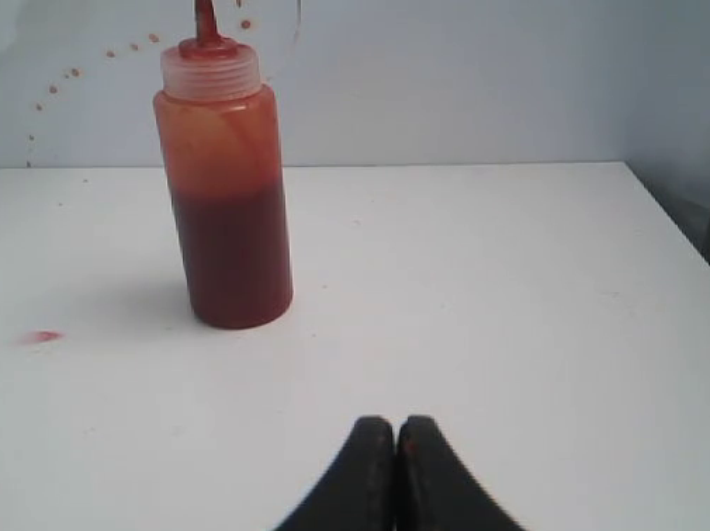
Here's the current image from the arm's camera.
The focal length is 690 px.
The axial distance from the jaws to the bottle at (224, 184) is 33.3 cm.
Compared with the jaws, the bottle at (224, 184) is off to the left.
